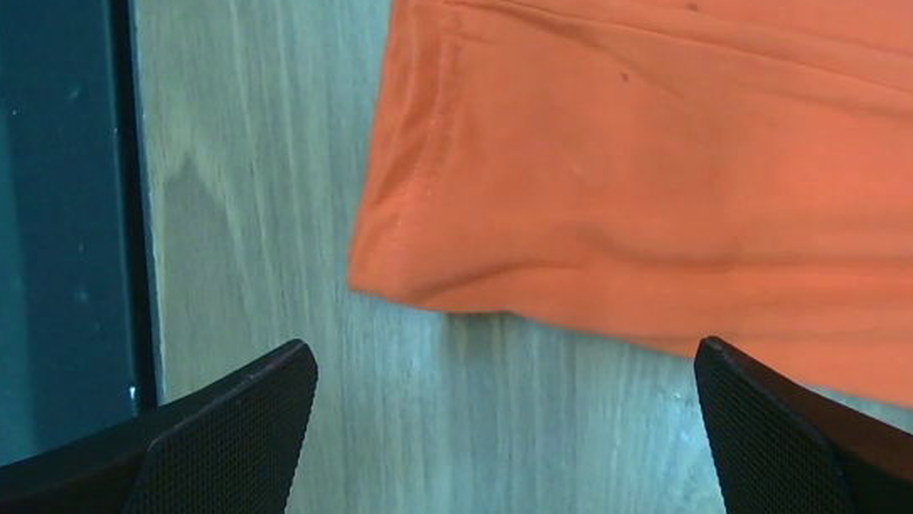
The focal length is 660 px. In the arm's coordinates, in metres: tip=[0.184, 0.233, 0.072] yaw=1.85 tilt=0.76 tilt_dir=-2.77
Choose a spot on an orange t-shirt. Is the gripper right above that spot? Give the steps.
Orange t-shirt: pixel (743, 78)
Spot straight below the gripper: (524, 306)
Error right in the image ≈ 0.065 m
Error up in the image ≈ 0.068 m
Image right, in the arm's axes = (cos(yaw), sin(yaw)) = (cos(1.85), sin(1.85)) = (-0.276, 0.961)
Image up, in the arm's axes = (-sin(yaw), cos(yaw)) = (-0.961, -0.276)
Move = error right × image right + error up × image up = 0.065 × (-0.276, 0.961) + 0.068 × (-0.961, -0.276) = (-0.083, 0.044) m
Target = tip + move = (0.184, 0.233) + (-0.083, 0.044) = (0.101, 0.277) m
Distance to move = √((-0.083)² + 0.044²) = 0.094 m
Lined up (within 0.02 m)? 0.094 ≥ 0.02, so no
